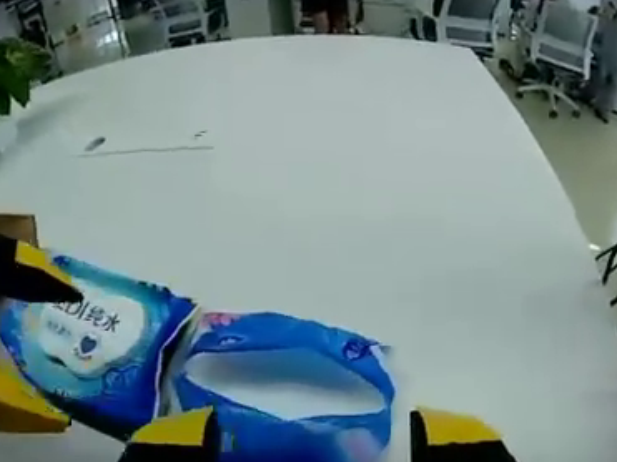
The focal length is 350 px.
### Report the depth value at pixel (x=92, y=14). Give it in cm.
436.6

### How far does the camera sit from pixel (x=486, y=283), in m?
0.263

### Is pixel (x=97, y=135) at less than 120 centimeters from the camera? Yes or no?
Yes.

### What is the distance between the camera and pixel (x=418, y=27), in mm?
2247

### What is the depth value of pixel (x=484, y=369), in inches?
8.3

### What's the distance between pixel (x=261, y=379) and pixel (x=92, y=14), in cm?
685.7

